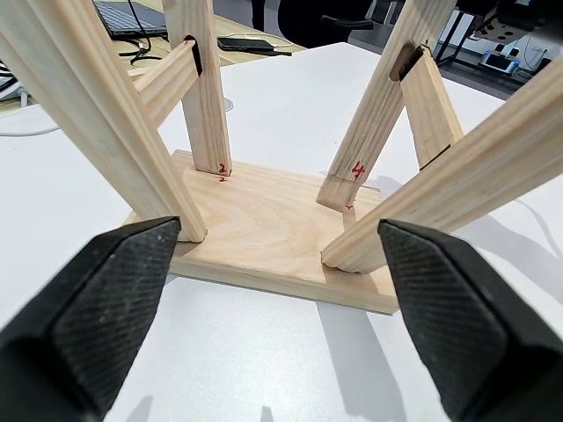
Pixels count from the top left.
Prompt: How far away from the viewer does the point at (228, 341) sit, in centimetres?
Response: 18.7 centimeters

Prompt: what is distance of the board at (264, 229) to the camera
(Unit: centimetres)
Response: 21.5 centimeters

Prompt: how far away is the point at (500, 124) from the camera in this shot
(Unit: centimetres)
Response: 9.1 centimeters

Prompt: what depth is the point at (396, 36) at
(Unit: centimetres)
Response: 17.4 centimeters

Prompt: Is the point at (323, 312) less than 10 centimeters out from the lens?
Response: no

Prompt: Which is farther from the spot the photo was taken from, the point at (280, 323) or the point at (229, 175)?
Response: the point at (229, 175)

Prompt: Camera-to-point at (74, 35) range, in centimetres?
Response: 7.3 centimeters

